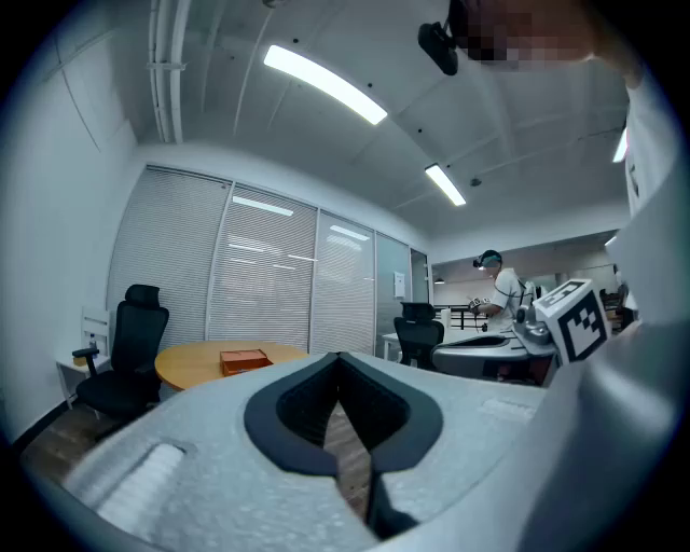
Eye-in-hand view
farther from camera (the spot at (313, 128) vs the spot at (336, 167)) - The spot at (336, 167).
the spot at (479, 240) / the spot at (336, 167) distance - 3.50 m.
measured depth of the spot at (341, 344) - 2.07 m.
